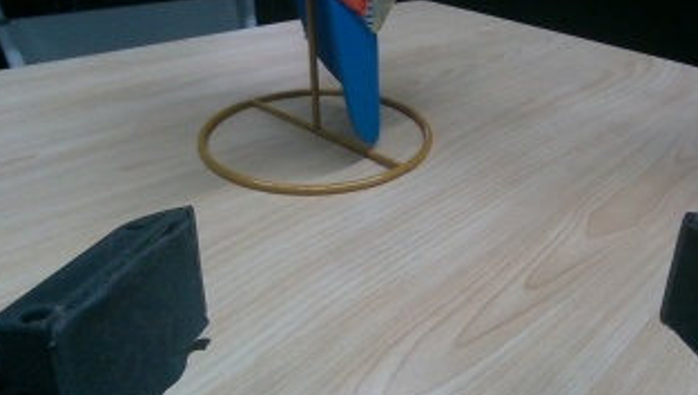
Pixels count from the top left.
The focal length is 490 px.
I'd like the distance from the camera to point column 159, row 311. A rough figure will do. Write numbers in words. eight centimetres
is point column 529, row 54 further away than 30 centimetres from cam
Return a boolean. true
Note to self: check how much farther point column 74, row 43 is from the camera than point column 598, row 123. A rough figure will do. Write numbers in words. one hundred twenty-one centimetres
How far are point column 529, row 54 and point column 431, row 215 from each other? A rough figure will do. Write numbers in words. thirty-four centimetres
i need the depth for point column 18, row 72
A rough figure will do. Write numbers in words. forty-six centimetres
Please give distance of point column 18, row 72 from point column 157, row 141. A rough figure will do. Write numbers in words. twenty-two centimetres
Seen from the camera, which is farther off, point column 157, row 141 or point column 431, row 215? point column 157, row 141
